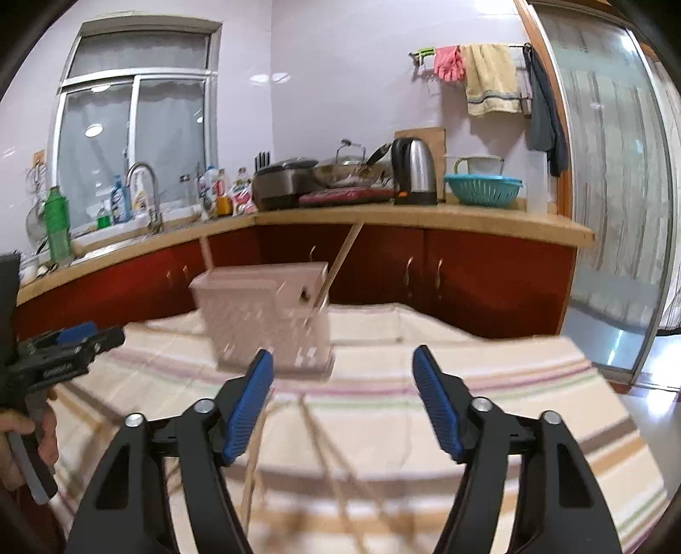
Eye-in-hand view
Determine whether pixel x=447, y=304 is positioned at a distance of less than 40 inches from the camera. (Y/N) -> Y
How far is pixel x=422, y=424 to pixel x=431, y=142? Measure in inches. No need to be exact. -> 43
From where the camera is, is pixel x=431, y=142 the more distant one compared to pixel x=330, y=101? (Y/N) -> N
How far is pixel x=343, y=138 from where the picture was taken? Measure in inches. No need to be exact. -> 50
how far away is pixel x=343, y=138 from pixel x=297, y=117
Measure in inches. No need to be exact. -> 17
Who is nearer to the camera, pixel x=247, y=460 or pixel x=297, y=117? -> pixel x=247, y=460
